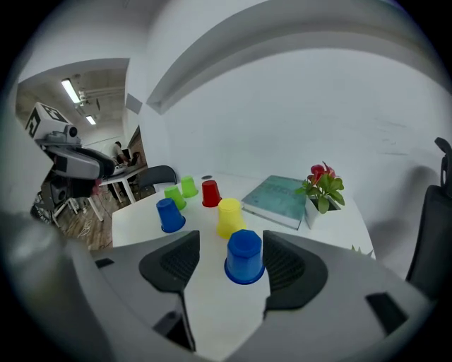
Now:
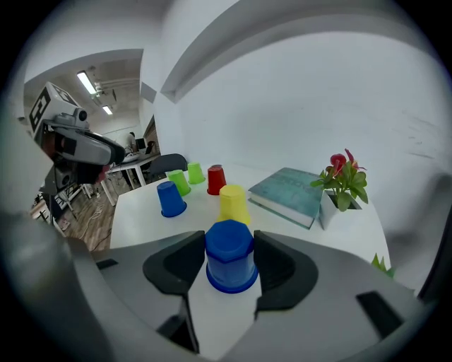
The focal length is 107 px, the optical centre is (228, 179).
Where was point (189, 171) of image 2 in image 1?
[182, 185]
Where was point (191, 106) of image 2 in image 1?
[178, 118]
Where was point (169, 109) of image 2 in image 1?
[155, 121]
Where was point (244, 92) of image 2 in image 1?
[230, 106]
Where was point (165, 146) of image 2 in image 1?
[152, 157]
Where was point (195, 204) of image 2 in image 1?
[193, 217]
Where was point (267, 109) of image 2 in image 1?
[252, 123]
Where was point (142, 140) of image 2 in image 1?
[126, 151]
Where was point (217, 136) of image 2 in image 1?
[205, 148]
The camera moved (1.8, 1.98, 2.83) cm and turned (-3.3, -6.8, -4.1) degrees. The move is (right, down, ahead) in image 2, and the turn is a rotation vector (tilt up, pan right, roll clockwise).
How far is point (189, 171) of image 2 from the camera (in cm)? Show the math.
In image 1: (182, 185)
Lens distortion: small
With the camera's turn undone = (182, 185) rotated by (3.3, 6.8, 4.1) degrees = (196, 176)
Disparity in x = 196 - 189 = 7 px, too small to triangulate
Depth by eye: about 40.7 cm
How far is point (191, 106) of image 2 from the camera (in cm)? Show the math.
In image 1: (178, 118)
Lens distortion: too large to triangulate
Depth by eye: about 74.7 cm
